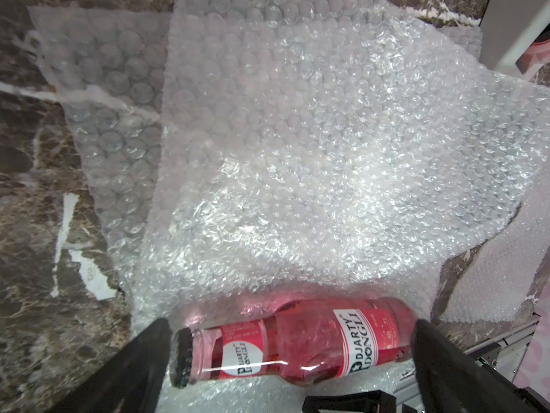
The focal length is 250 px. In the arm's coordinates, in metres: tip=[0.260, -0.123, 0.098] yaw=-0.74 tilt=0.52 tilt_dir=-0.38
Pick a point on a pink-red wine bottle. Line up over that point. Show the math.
Pink-red wine bottle: pixel (288, 347)
Spot straight below the gripper: (229, 235)
Gap right in the image ≈ 0.023 m
Gap up in the image ≈ -0.063 m
Image right, in the arm's axes = (cos(yaw), sin(yaw)) = (cos(-0.74), sin(-0.74)) = (0.738, -0.674)
Image up, in the arm's axes = (-sin(yaw), cos(yaw)) = (0.674, 0.738)
Move = gap right · image right + gap up · image up = 0.023 · (0.738, -0.674) + (-0.063) · (0.674, 0.738) = (-0.025, -0.062) m
Target = tip + move = (0.260, -0.123) + (-0.025, -0.062) = (0.235, -0.185) m
Distance to move = √((-0.025)² + (-0.062)²) = 0.067 m
Lined up to begin with (within 0.02 m)? 0.067 ≥ 0.02, so no
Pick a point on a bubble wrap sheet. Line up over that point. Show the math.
Bubble wrap sheet: pixel (327, 142)
Spot straight below the gripper: (229, 235)
Gap right in the image ≈ 0.076 m
Gap up in the image ≈ 0.055 m
Image right, in the arm's axes = (cos(yaw), sin(yaw)) = (cos(-0.74), sin(-0.74)) = (0.738, -0.674)
Image up, in the arm's axes = (-sin(yaw), cos(yaw)) = (0.674, 0.738)
Move = gap right · image right + gap up · image up = 0.076 · (0.738, -0.674) + 0.055 · (0.674, 0.738) = (0.093, -0.011) m
Target = tip + move = (0.260, -0.123) + (0.093, -0.011) = (0.353, -0.134) m
Distance to move = √(0.093² + (-0.011)²) = 0.094 m
Lined up to begin with (within 0.02 m)? 0.094 ≥ 0.02, so no
